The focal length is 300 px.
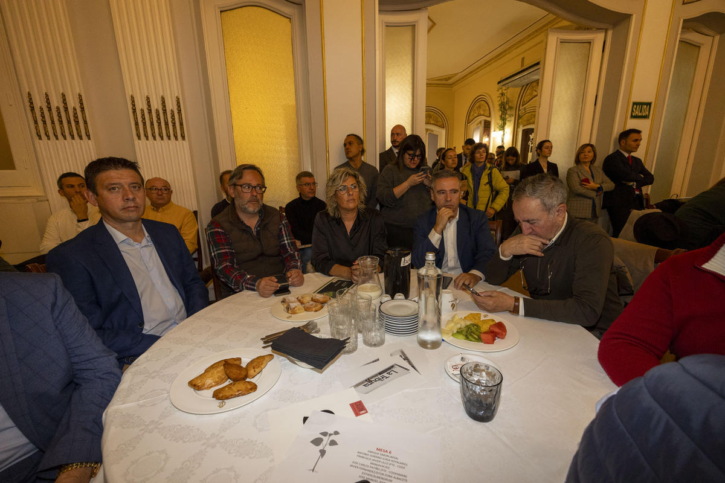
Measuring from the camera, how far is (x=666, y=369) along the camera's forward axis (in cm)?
41

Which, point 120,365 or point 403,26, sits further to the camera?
point 403,26

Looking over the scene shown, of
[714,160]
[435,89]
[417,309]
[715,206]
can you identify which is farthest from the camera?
[435,89]

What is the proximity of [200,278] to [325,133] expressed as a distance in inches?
108

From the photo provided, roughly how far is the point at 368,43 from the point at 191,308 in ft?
12.9

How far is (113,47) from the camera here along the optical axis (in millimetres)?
3455

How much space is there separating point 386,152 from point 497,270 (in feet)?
9.48

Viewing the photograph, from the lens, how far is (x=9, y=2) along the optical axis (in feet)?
10.0

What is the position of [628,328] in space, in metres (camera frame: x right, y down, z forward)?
(0.97, 0.32, 1.11)

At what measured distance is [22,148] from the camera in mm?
3406

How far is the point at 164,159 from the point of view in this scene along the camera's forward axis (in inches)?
148

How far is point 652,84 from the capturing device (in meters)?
5.42

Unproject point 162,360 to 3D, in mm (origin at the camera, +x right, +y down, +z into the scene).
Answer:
(-765, 456, 1164)

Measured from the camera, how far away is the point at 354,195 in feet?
7.86

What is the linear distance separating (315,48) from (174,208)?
2699 millimetres

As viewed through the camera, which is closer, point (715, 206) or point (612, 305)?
point (612, 305)

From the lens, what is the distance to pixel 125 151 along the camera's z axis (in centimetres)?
370

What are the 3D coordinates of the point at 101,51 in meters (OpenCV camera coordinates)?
(-2.95, -2.14, 3.44)

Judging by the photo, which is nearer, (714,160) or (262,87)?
(262,87)

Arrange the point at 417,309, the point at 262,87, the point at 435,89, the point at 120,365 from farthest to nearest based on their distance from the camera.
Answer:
the point at 435,89
the point at 262,87
the point at 120,365
the point at 417,309

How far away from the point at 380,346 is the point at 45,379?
3.87 feet

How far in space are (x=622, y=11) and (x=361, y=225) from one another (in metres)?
6.18

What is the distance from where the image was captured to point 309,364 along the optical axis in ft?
3.51
